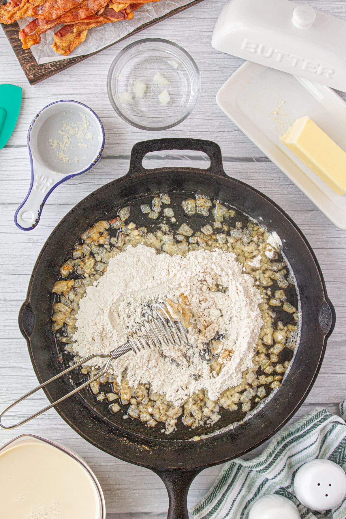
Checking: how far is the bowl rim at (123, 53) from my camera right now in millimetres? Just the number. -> 530
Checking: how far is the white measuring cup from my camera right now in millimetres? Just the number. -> 520
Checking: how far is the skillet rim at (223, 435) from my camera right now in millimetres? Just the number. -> 537
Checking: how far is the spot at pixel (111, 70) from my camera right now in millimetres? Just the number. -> 523
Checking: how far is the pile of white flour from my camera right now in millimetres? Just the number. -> 510
